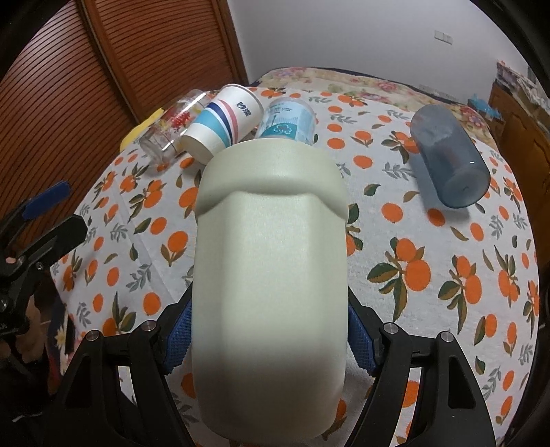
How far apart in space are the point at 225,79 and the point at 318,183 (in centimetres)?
126.5

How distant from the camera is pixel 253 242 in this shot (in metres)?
0.078

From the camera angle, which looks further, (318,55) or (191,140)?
(318,55)

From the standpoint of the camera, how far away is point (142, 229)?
199 mm

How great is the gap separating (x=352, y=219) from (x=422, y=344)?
0.398 feet

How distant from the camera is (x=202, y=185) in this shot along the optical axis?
0.098m

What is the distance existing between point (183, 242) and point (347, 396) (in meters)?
0.183

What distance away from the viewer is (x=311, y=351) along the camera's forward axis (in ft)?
0.211

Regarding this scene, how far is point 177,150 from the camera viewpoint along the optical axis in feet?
0.791

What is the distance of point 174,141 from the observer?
0.753ft

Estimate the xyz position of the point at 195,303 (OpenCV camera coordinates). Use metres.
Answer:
(-0.031, 0.032, 0.082)

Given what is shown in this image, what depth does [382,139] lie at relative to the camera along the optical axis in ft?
0.711

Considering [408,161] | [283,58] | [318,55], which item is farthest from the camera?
[283,58]

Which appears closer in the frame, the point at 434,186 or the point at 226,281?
the point at 226,281

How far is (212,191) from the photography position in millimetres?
91

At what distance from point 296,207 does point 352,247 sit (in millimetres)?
93

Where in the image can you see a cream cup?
(270, 258)

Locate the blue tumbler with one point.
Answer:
(449, 158)

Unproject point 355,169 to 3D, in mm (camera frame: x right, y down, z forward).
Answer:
(86, -59, 196)
